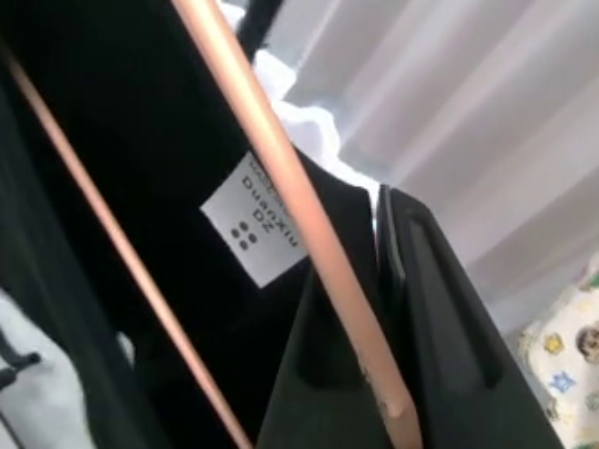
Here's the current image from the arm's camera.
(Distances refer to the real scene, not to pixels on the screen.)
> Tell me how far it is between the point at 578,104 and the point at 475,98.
0.22 m
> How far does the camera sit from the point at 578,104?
1.04 m
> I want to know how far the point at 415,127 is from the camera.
1.37 m
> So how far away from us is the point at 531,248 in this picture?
1.24 m
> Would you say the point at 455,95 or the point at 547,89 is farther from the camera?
the point at 455,95
